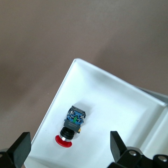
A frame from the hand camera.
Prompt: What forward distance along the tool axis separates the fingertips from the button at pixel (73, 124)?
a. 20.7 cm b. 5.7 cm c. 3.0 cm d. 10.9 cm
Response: d. 10.9 cm

